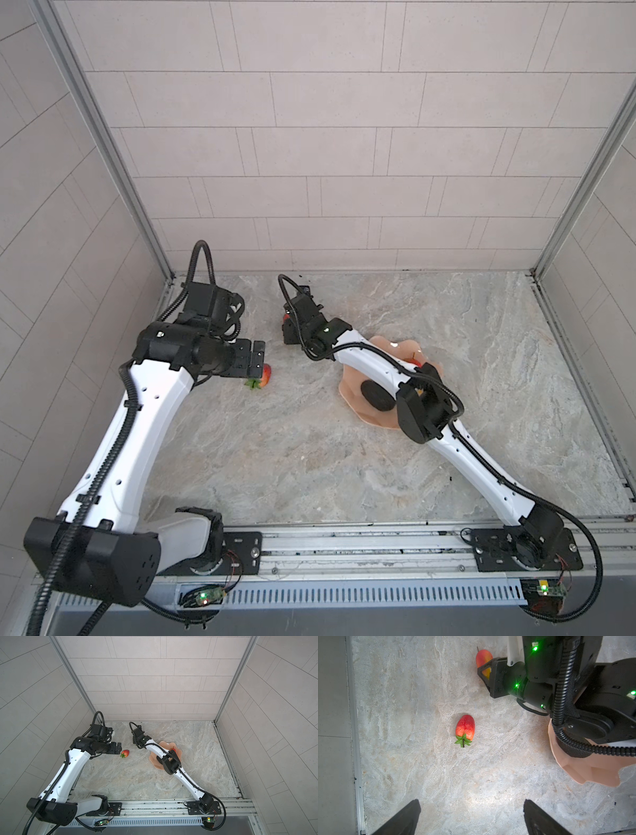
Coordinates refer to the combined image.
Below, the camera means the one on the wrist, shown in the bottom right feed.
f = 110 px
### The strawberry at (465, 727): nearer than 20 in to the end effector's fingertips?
Yep

